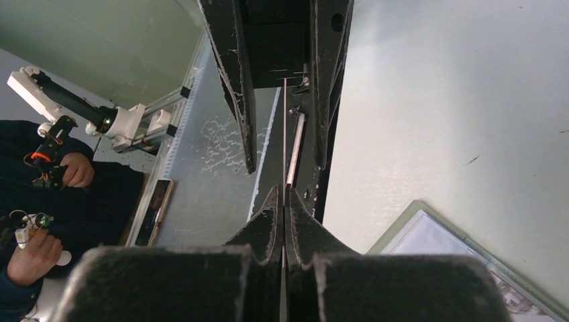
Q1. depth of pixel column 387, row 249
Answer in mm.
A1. Approx. 299 millimeters.

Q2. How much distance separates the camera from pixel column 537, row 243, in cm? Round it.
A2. Approx. 23 centimeters.

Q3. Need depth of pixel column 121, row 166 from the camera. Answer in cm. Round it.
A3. Approx. 101 centimeters.

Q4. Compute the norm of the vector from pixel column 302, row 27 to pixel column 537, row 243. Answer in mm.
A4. Approx. 246 millimeters.

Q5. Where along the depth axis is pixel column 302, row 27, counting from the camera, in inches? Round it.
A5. Approx. 7 inches.

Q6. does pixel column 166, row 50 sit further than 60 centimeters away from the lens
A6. Yes.

